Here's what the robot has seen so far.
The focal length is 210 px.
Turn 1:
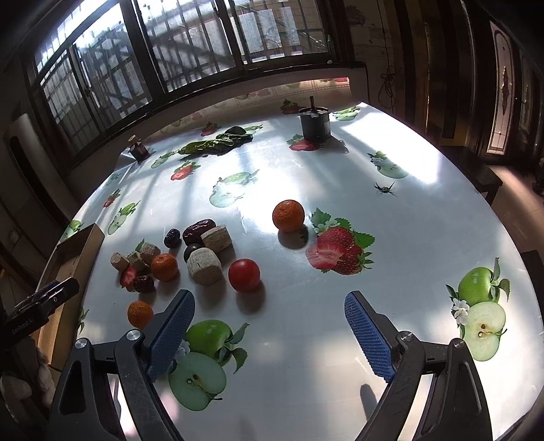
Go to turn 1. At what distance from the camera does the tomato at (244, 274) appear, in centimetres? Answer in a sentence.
Along the camera's viewing axis, the tomato at (244, 274) is 17.6cm out.
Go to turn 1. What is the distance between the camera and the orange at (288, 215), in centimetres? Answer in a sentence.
The scene depth at the orange at (288, 215) is 21.3cm.
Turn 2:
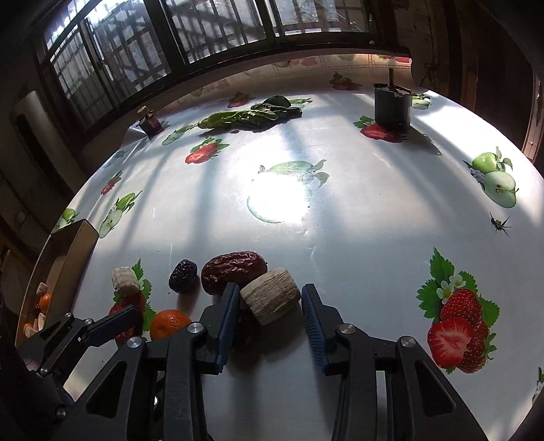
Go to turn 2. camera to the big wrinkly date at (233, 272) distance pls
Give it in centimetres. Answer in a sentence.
The big wrinkly date at (233, 272) sits 12.5cm from the camera.
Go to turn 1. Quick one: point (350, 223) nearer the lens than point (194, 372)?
No.
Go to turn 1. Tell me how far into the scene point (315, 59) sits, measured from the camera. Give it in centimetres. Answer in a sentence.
Point (315, 59) is at a depth of 93.0cm.
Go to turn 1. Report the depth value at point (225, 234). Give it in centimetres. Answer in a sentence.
Along the camera's viewing axis, point (225, 234) is 22.4cm out.
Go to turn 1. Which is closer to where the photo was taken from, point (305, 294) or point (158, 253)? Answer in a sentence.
When point (305, 294) and point (158, 253) are compared by distance to the camera, the closer is point (305, 294).
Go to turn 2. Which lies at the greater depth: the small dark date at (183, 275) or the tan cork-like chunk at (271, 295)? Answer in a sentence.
Between the small dark date at (183, 275) and the tan cork-like chunk at (271, 295), the object deeper in the scene is the small dark date.
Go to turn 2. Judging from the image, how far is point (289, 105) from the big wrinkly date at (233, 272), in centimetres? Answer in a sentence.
Measured point to point, point (289, 105) and the big wrinkly date at (233, 272) are 33.1cm apart.
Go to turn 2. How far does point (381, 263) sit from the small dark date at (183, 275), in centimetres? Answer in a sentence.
The real-world distance between the small dark date at (183, 275) and point (381, 263) is approximately 14.1cm.
